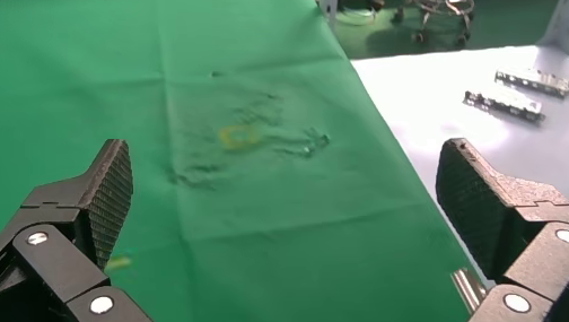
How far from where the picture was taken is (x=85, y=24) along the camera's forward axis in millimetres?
714

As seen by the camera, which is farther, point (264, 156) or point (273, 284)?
point (264, 156)

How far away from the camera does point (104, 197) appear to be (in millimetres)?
125

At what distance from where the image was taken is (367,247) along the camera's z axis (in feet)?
1.497

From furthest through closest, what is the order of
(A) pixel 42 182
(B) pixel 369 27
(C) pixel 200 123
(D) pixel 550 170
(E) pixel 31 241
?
1. (B) pixel 369 27
2. (D) pixel 550 170
3. (C) pixel 200 123
4. (A) pixel 42 182
5. (E) pixel 31 241

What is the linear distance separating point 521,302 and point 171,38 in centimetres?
67.5

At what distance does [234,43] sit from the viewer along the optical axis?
2.271 ft

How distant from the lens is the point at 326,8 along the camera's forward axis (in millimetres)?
770

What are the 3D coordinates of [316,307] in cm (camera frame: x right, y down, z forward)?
(2.5, 11.9, 41.2)

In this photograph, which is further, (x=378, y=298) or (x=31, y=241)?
(x=378, y=298)

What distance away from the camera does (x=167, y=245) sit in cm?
44.8

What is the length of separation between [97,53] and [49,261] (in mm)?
629

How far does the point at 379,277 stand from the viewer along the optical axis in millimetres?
435

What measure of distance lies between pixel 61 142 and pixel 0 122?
89 mm

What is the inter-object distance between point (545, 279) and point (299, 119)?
49.8cm

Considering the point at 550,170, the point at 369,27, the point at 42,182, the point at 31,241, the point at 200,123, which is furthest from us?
the point at 369,27

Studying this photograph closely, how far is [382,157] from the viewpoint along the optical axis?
0.541 m

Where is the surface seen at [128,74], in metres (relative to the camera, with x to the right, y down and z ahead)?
(-0.207, -0.114, 0.632)

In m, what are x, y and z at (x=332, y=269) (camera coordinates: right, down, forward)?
(0.041, 0.094, 0.439)

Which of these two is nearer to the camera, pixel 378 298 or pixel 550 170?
pixel 378 298

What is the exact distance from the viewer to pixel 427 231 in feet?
1.552

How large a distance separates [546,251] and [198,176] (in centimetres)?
43.3

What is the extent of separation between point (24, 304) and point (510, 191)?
0.111 metres
